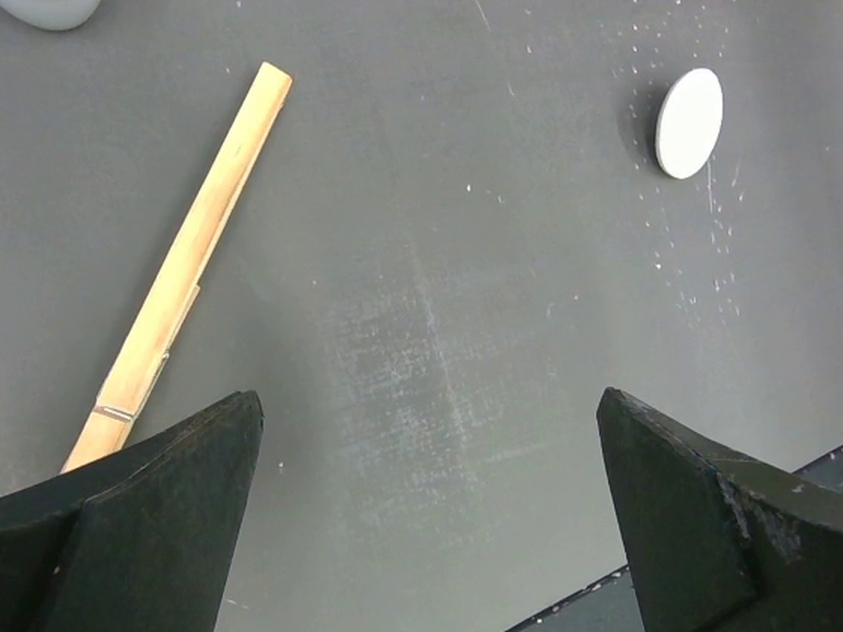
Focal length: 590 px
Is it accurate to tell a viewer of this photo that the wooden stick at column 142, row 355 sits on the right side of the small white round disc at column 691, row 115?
no
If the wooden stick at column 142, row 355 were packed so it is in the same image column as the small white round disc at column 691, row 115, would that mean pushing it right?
yes
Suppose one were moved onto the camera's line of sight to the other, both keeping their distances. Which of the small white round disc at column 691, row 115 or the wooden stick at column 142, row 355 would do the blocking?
the wooden stick
